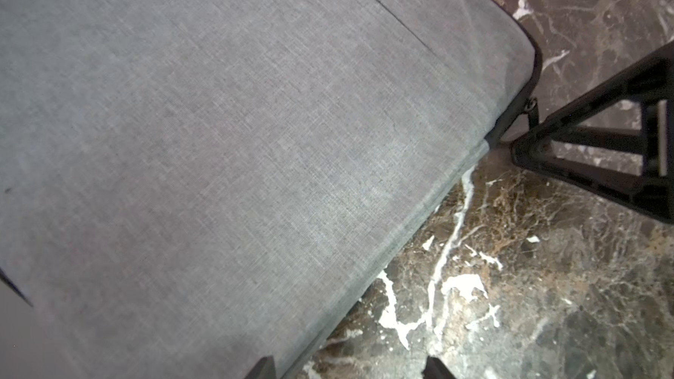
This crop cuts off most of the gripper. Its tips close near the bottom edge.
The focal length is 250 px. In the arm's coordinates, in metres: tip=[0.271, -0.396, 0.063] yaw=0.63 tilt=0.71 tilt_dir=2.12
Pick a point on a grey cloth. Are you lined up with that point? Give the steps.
Grey cloth: at (232, 148)
Going straight down, the gripper lands at: (342, 341)
Offset right in the picture ≈ -0.059 m
Offset up in the picture ≈ 0.094 m
Picture right, in the arm's axes = (cos(yaw), sin(yaw)) = (cos(0.63), sin(0.63)) = (0.808, 0.589)
Picture up, in the arm's axes = (-sin(yaw), cos(yaw)) = (-0.589, 0.808)
Move = offset right · picture right + offset up · picture up = -0.059 · (0.808, 0.589) + 0.094 · (-0.589, 0.808) = (-0.103, 0.041) m
New position = tip + move = (0.271, -0.396) + (-0.103, 0.041) = (0.168, -0.355) m
Distance to move = √((-0.103)² + 0.041²) = 0.111 m
Lined up (within 0.02 m)? 0.111 ≥ 0.02, so no
